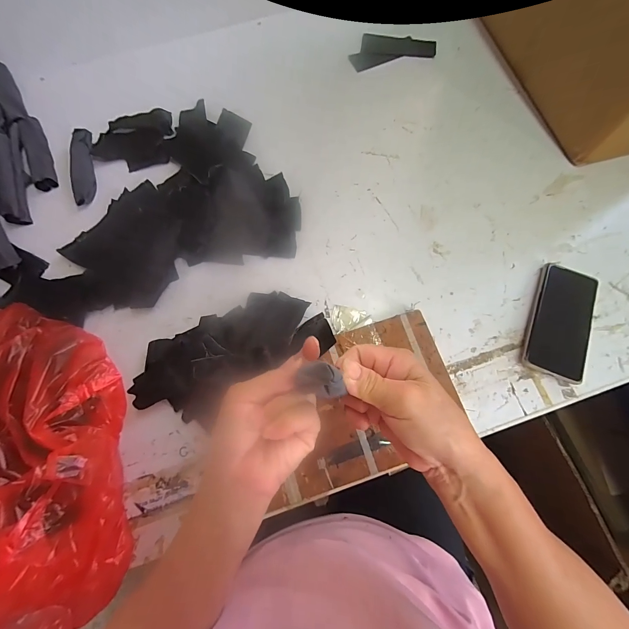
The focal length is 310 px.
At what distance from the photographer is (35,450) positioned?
1.207ft

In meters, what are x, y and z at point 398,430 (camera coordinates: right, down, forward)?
(0.057, 0.078, 0.208)

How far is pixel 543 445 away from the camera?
25.55 inches

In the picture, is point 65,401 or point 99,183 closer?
point 65,401

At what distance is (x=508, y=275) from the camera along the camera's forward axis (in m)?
0.462

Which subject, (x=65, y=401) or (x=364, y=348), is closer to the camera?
(x=364, y=348)

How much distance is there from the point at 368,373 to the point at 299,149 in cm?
45.4

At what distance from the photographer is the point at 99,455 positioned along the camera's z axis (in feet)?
1.143

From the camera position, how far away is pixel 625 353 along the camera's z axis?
42.4cm

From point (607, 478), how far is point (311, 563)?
3.453 feet

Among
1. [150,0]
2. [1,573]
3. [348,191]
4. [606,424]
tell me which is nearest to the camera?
[1,573]

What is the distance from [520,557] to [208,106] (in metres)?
0.715

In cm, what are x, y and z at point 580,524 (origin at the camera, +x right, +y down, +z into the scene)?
(51.7, 40.8, 60.2)

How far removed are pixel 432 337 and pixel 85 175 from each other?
0.609 m

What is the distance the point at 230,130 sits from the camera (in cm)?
51.2

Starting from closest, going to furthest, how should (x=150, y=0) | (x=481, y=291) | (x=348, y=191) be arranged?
(x=481, y=291), (x=348, y=191), (x=150, y=0)

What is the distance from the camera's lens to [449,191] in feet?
1.655

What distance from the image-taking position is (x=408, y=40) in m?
0.607

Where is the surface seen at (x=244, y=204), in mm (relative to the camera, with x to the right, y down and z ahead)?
(-110, -172, 482)

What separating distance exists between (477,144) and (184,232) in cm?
51.0

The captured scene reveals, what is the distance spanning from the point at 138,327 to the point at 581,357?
612 millimetres

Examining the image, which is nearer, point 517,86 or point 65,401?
point 65,401

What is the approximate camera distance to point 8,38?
56.5 centimetres
